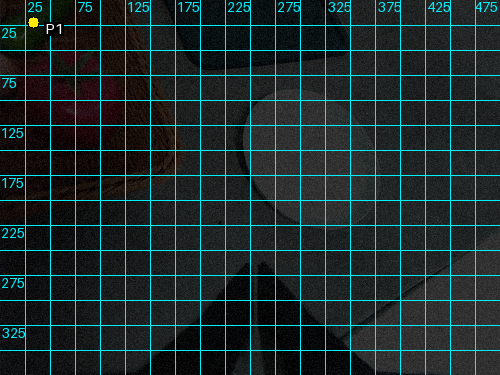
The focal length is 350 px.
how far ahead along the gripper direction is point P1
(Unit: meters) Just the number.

0.258

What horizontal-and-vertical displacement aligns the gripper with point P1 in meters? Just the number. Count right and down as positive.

(-0.208, -0.100)

